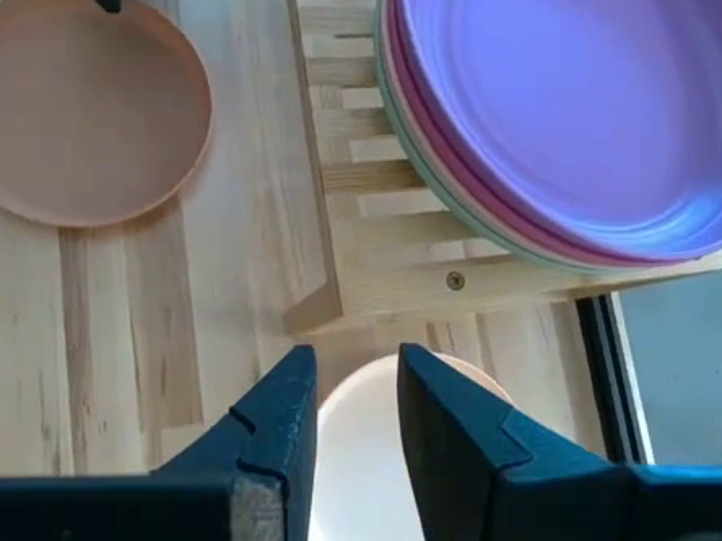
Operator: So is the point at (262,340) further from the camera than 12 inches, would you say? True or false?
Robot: True.
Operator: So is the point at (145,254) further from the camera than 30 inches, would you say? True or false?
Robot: False.
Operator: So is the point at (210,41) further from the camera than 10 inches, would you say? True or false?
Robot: True.
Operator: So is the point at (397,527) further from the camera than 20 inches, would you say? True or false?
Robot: False.
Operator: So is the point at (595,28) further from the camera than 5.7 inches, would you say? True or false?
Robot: True.
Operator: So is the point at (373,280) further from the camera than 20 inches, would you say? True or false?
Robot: False.
